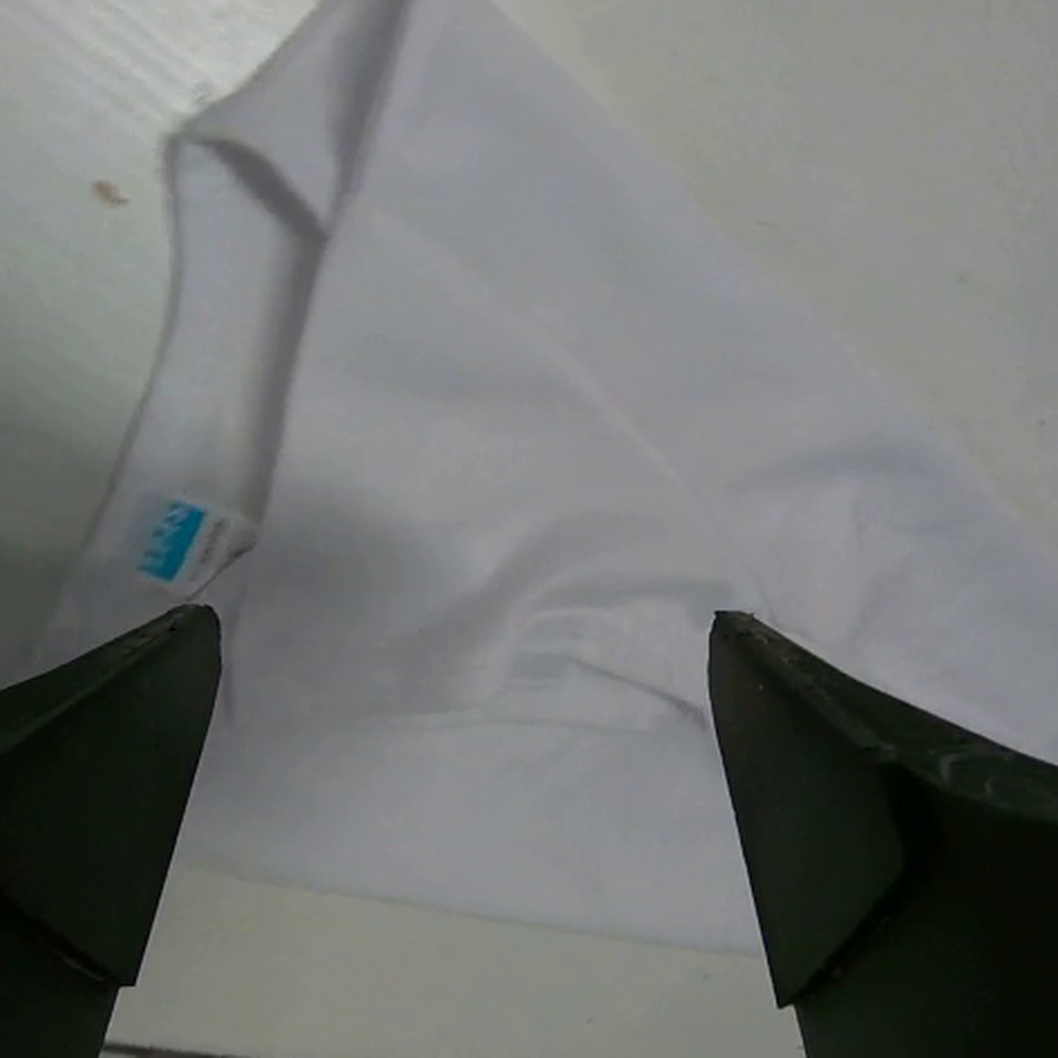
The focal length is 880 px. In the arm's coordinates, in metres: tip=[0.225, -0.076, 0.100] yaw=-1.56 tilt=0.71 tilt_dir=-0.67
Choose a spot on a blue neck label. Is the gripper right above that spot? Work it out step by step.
Blue neck label: pixel (171, 544)
Where the gripper would land: (303, 488)
Gap right in the picture ≈ -0.033 m
Gap up in the picture ≈ -0.010 m
Picture right, in the arm's axes = (cos(yaw), sin(yaw)) = (cos(-1.56), sin(-1.56)) = (0.011, -1.000)
Picture up, in the arm's axes = (-sin(yaw), cos(yaw)) = (1.000, 0.011)
Move = gap right * picture right + gap up * picture up = -0.033 * (0.011, -1.000) + (-0.010) * (1.000, 0.011) = (-0.010, 0.033) m
New position = tip + move = (0.225, -0.076) + (-0.010, 0.033) = (0.215, -0.043) m
Length of the move = sqrt((-0.010)^2 + 0.033^2) = 0.034 m
Lined up (within 0.02 m)? 0.034 >= 0.02, so no
